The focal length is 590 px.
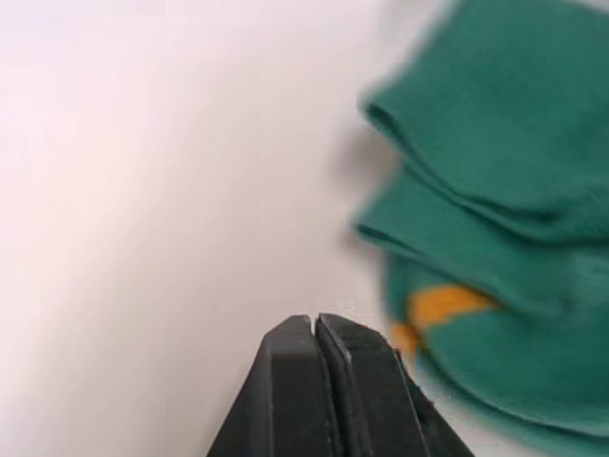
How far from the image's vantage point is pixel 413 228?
0.134 metres

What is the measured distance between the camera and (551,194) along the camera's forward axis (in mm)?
133

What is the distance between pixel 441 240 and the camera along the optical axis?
13.2 cm

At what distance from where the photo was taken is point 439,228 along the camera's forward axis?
0.134 m

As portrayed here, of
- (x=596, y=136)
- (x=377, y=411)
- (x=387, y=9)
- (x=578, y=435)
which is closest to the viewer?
(x=377, y=411)

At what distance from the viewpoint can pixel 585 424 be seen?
4.19 inches

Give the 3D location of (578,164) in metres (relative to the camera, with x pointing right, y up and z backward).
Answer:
(0.065, 0.015, -0.145)

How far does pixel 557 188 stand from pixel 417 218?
0.102 ft

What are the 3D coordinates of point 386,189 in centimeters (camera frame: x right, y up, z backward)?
(1.9, 0.9, -14.2)

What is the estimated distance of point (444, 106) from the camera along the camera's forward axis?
0.151m

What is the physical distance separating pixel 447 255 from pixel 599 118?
63 mm

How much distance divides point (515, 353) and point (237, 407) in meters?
0.068

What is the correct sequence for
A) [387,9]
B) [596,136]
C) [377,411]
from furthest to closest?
[387,9] → [596,136] → [377,411]

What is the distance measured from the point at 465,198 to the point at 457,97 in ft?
0.101

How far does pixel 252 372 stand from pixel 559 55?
132 millimetres

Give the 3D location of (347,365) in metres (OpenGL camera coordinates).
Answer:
(0.005, -0.017, -0.072)

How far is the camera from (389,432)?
0.063 m

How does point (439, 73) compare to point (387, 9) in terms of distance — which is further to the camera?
point (387, 9)

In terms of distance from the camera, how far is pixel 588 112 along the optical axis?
0.159m

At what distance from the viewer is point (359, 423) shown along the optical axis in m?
0.063

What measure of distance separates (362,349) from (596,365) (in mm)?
66

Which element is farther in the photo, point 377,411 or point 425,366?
point 425,366

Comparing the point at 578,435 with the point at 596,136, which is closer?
the point at 578,435
